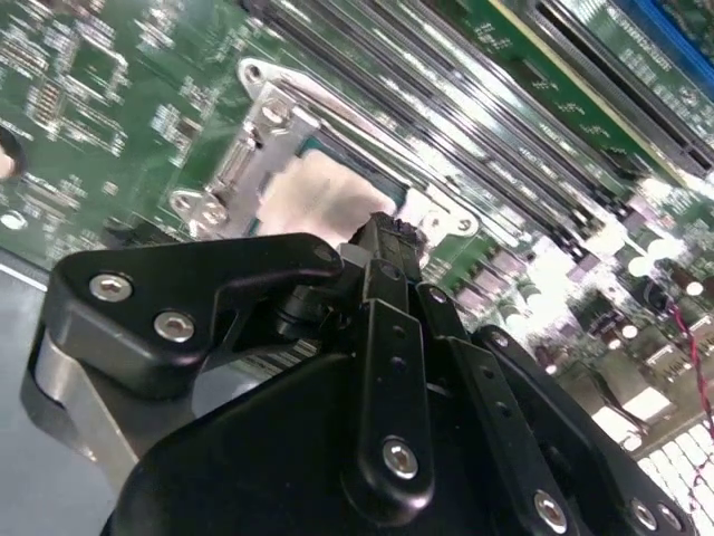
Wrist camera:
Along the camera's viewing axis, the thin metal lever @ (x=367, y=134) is 15.4 cm out.
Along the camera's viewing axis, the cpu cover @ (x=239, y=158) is 15.6 cm out.
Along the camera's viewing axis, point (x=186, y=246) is 8.8 cm out.
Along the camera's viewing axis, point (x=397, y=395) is 7.4 cm out.
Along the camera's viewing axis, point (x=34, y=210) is 17.2 cm out.
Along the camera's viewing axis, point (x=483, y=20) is 11.9 cm out.
